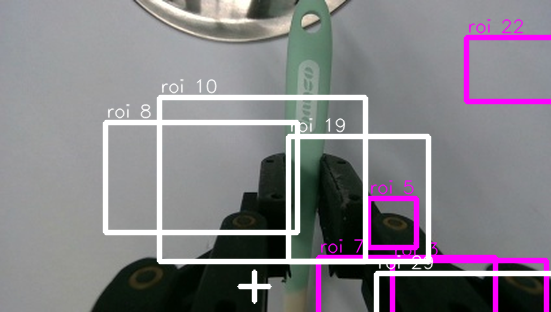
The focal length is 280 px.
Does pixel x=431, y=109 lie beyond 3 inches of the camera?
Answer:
Yes.
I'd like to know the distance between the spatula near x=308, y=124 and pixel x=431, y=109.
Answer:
3.2 inches.
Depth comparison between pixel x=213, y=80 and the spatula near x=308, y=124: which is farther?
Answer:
Pixel x=213, y=80.
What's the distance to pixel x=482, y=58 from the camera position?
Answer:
5.3 inches.
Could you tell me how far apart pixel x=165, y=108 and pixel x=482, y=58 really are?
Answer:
6.2 inches.
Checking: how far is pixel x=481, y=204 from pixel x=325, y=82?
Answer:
4.3 inches.
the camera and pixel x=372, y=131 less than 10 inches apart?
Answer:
Yes.
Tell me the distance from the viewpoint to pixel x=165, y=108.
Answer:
5.6 inches.
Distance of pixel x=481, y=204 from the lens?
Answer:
5.3 inches.
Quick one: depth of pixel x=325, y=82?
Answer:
3.3 inches.
